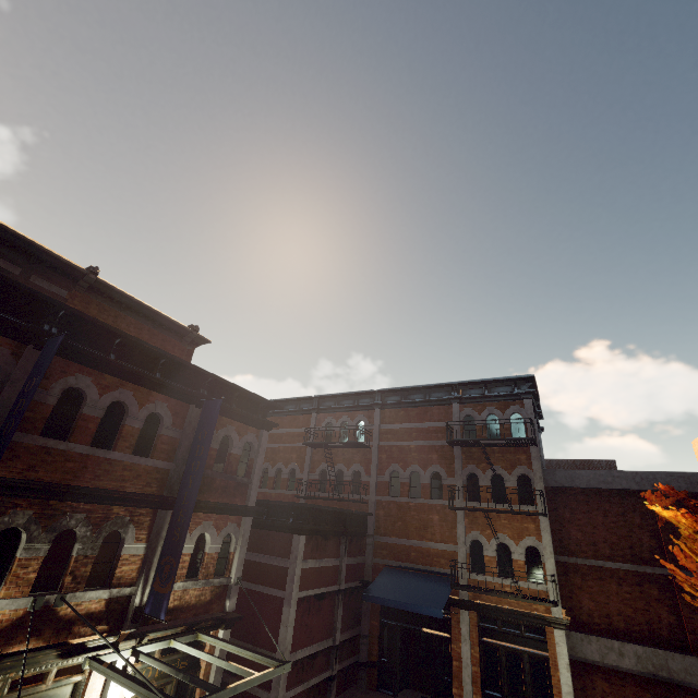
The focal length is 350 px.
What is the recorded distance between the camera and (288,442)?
20.2 metres

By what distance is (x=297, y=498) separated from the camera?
60.2ft

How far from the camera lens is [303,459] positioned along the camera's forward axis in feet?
63.0

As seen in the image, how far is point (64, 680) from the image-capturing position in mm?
7043

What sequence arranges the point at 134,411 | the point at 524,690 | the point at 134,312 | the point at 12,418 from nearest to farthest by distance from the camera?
1. the point at 12,418
2. the point at 134,411
3. the point at 524,690
4. the point at 134,312

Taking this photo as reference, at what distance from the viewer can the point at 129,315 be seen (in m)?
15.7

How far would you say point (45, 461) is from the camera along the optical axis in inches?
282

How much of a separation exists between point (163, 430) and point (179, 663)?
6049 mm

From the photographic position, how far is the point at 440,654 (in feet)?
42.1

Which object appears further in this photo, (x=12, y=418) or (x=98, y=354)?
(x=98, y=354)

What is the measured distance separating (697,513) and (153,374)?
1355 cm

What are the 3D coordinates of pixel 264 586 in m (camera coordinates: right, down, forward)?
(-2.87, 8.06, 11.85)

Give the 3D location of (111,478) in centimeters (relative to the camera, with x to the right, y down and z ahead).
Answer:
(-555, 302, 816)

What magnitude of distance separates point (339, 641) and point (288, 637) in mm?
3563

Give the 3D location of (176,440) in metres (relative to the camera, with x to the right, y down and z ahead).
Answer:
(-4.79, 2.53, 9.68)

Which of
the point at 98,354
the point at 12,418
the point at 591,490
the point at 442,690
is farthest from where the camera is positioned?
the point at 591,490

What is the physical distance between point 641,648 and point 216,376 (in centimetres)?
1675

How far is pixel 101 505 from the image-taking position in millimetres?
7914

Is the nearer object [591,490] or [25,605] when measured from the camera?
[25,605]

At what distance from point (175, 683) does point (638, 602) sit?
15.3 meters

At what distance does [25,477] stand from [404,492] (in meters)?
13.2

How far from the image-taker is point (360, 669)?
13570 millimetres

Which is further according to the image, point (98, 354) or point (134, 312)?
point (134, 312)
